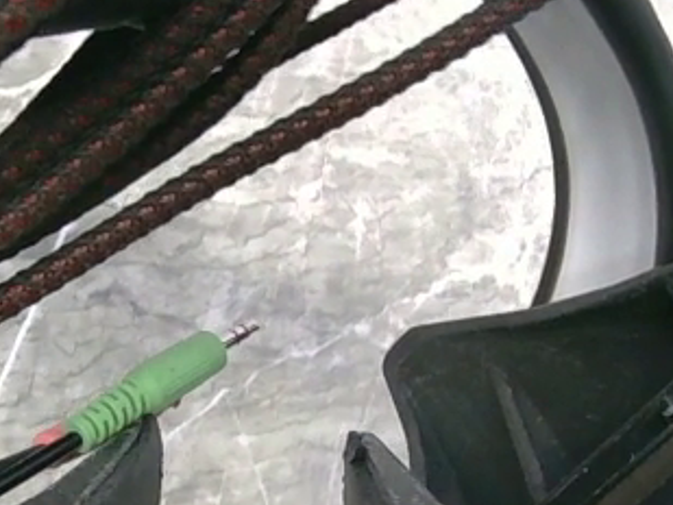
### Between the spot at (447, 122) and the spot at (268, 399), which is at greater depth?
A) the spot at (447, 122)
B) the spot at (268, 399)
A

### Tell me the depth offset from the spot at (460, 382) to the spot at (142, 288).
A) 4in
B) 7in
B

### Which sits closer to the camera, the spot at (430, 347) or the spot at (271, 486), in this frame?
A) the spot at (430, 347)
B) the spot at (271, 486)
A

